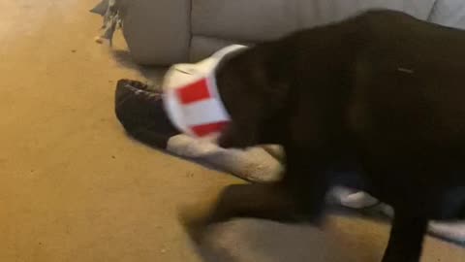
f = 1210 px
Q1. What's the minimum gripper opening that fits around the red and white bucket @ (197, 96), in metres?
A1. Around 0.17 m

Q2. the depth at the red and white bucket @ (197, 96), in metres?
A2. Around 2.72 m

